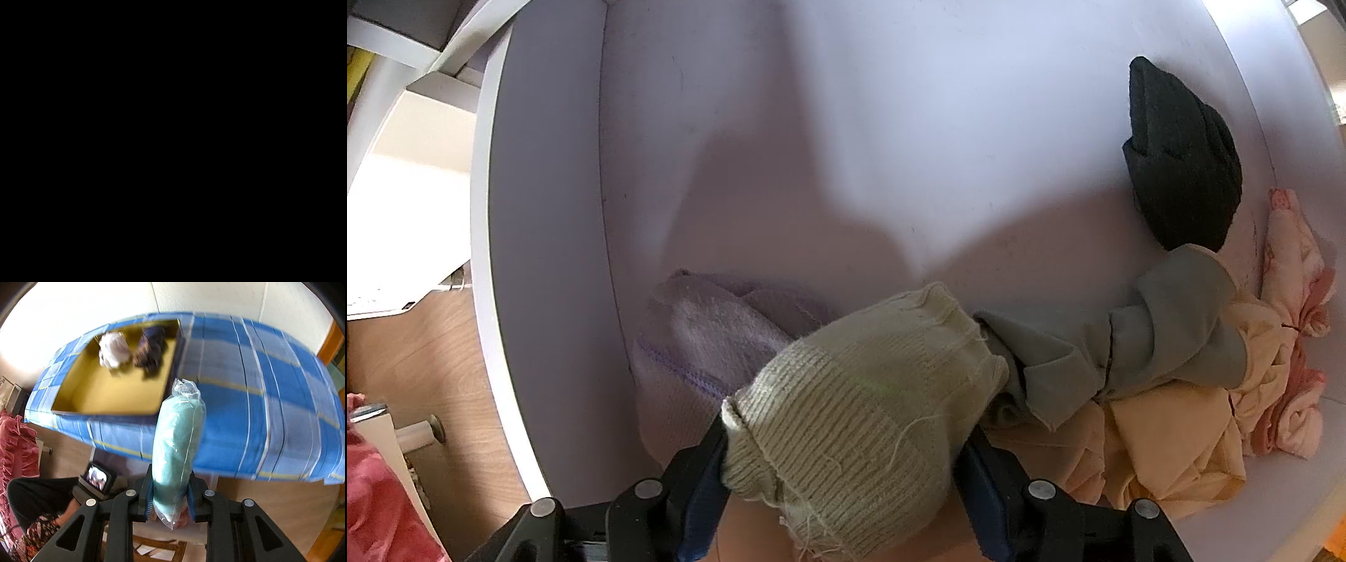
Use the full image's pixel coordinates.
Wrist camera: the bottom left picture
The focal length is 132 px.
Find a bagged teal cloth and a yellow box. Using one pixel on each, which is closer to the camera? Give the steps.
Bagged teal cloth: at (177, 445), depth ≈ 8.4 cm
Yellow box: at (112, 394), depth ≈ 25.9 cm
Comparison: 8.4 < 25.9
Closer to the camera: bagged teal cloth
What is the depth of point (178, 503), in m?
0.097
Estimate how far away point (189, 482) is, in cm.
9.3
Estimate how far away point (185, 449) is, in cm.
8.6
